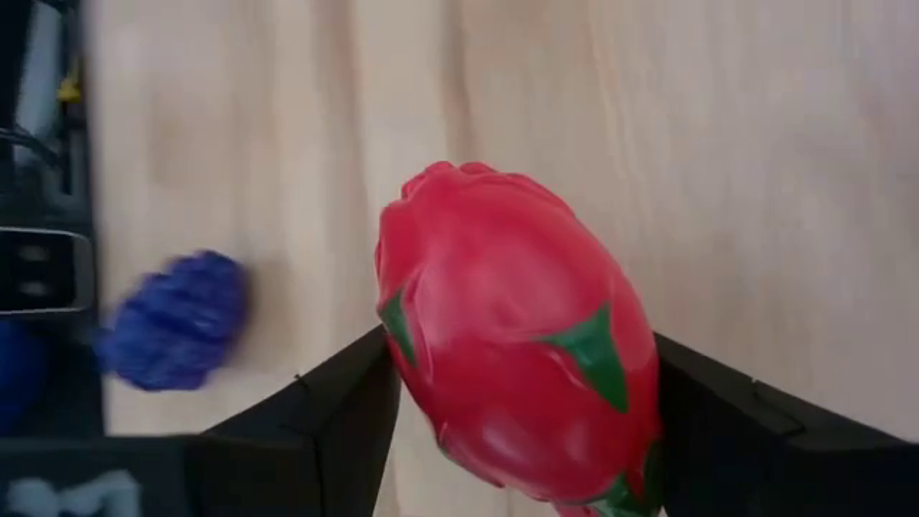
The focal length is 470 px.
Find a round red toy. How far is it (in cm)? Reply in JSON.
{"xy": [511, 315], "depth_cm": 7.3}
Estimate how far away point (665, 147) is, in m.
0.15
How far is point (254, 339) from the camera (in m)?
0.22
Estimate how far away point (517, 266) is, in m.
0.07
